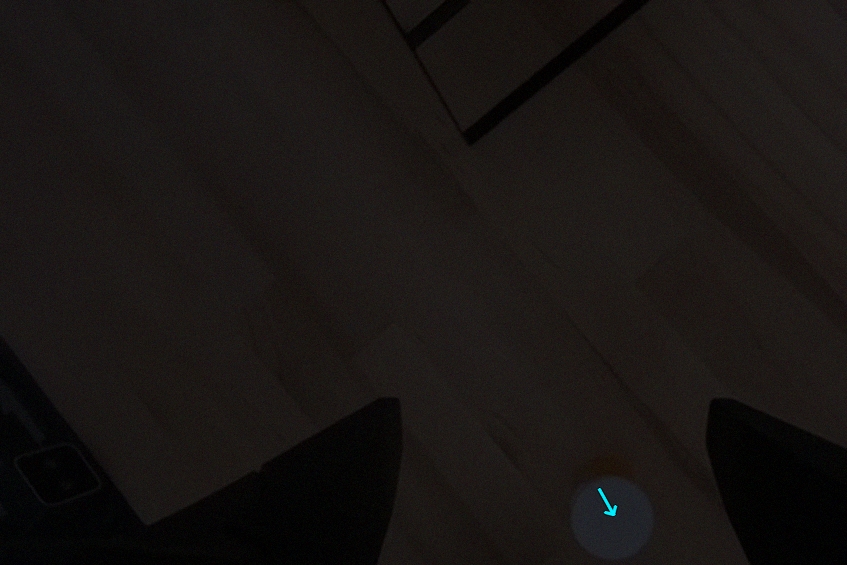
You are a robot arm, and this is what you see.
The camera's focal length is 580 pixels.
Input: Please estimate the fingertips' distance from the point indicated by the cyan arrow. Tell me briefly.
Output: Around 22.6 cm, I'd say.
